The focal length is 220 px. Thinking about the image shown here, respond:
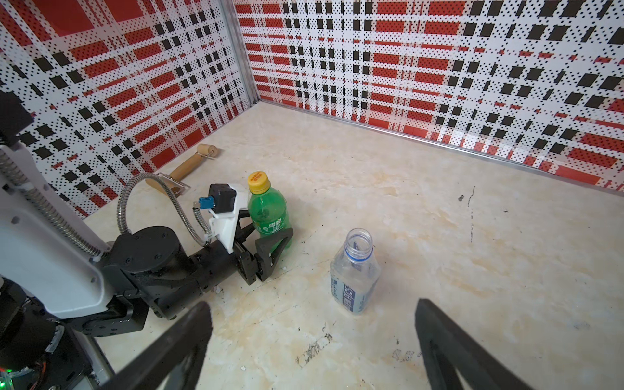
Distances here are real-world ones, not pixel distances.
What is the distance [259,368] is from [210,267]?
0.147 metres

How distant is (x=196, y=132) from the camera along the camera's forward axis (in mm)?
774

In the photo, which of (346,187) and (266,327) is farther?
(346,187)

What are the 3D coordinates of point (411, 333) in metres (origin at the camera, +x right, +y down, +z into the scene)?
(0.140, 0.190, 0.314)

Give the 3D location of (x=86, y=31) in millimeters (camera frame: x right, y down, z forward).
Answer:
(-509, -334, 487)

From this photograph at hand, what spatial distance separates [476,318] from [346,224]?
241 millimetres

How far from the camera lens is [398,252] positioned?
15.69 inches

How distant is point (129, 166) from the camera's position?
25.08 inches

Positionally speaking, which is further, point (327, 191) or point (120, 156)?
point (120, 156)

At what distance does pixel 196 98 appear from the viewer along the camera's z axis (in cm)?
73.4

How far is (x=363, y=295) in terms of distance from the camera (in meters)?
0.266

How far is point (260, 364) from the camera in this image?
30.6cm

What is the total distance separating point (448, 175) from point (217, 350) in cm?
55.5

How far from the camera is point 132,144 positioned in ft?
2.059

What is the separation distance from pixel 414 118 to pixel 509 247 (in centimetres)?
38.7

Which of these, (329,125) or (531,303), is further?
(329,125)

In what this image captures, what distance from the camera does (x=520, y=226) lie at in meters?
0.411

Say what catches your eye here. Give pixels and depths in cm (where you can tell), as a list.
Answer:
- clear bottle (355,270)
- green bottle (268,212): 34.4 cm
- yellow cap (259,182): 31.8 cm
